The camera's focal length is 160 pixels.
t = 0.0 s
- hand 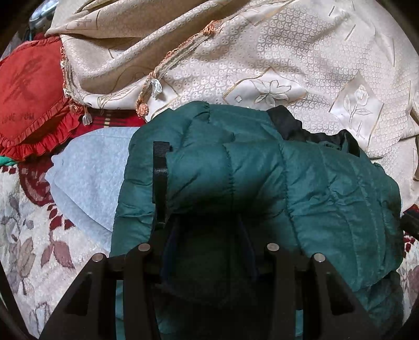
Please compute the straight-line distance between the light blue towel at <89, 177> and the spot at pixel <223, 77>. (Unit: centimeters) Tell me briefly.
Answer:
25.1 centimeters
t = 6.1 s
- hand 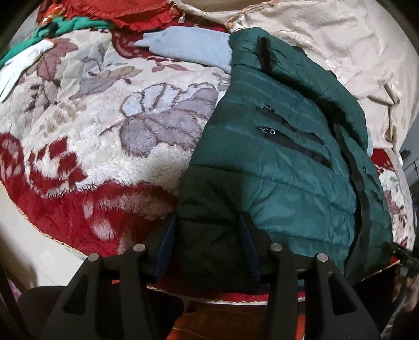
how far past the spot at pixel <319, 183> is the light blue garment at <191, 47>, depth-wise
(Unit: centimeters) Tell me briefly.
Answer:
Around 14.0 centimeters deeper.
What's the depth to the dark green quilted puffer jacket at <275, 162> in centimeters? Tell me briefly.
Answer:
Depth: 13.5 centimeters.
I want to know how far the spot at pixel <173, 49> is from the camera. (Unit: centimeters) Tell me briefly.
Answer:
The camera is 27.3 centimeters from the spot at pixel <173, 49>.
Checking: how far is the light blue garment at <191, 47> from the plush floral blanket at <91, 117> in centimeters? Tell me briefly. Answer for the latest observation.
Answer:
Looks like 28.0 centimeters.
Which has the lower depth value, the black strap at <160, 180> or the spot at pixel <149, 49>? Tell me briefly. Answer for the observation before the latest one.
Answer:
The black strap at <160, 180>, it seems.
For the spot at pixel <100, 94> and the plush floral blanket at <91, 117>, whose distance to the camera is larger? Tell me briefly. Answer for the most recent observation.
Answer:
the spot at pixel <100, 94>
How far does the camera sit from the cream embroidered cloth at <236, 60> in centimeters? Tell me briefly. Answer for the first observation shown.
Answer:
Estimated at 21.1 centimeters.
